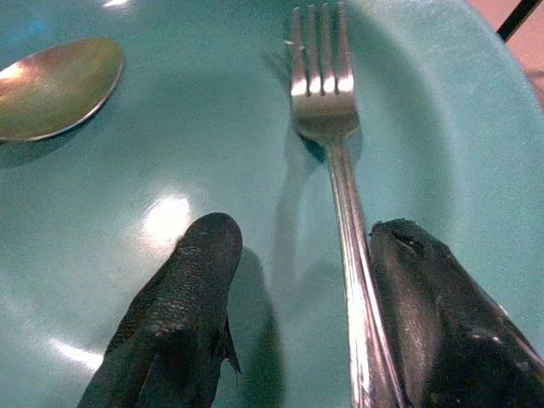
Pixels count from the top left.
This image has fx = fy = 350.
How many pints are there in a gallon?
There are eight pints in a gallon.
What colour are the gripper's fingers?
Black.
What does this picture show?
A metal fork and part of a spoon lie on a smooth blue-green surface, with two dark gripper fingers reaching in from the bottom.
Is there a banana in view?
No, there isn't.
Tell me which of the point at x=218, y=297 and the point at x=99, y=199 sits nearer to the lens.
the point at x=218, y=297
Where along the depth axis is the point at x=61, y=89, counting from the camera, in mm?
130 millimeters
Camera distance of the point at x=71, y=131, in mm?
127 millimeters
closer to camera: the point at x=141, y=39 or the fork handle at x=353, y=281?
the fork handle at x=353, y=281
